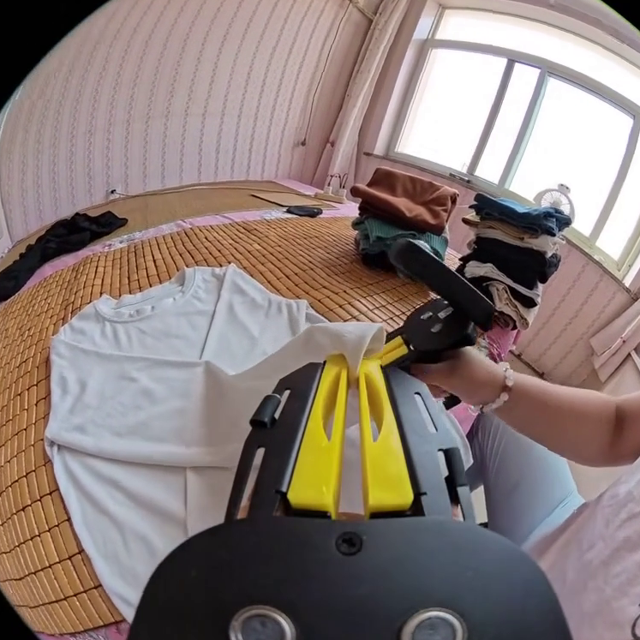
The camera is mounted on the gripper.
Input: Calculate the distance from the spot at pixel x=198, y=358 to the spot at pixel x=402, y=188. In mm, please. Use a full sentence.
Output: From the spot at pixel x=198, y=358 to the spot at pixel x=402, y=188 it is 759 mm.
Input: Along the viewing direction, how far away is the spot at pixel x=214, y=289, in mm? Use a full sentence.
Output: In camera coordinates, the spot at pixel x=214, y=289 has a depth of 492 mm.
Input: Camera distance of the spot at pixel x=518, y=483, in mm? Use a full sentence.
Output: Along the camera's viewing axis, the spot at pixel x=518, y=483 is 275 mm out.
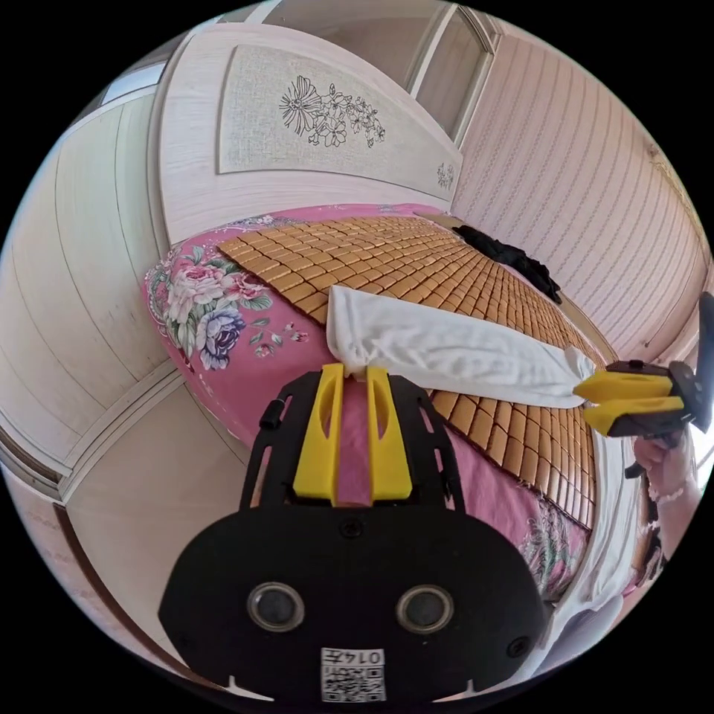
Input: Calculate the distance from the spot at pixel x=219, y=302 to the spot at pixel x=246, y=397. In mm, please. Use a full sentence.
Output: From the spot at pixel x=219, y=302 to the spot at pixel x=246, y=397 it is 133 mm.
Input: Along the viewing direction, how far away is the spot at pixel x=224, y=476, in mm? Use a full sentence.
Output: In camera coordinates, the spot at pixel x=224, y=476 has a depth of 544 mm.
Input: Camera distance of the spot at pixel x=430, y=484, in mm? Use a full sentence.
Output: Along the camera's viewing axis, the spot at pixel x=430, y=484 is 61 mm out.
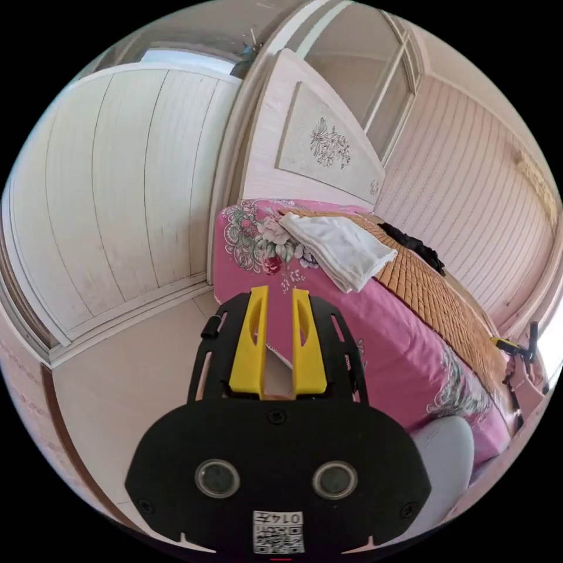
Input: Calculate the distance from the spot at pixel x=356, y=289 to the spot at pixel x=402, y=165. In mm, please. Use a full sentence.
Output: From the spot at pixel x=356, y=289 to the spot at pixel x=402, y=165 it is 2396 mm.
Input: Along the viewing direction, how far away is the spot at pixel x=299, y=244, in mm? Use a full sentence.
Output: In camera coordinates, the spot at pixel x=299, y=244 has a depth of 382 mm.
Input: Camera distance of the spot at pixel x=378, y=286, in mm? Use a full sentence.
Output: Along the camera's viewing axis, the spot at pixel x=378, y=286 is 352 mm out.
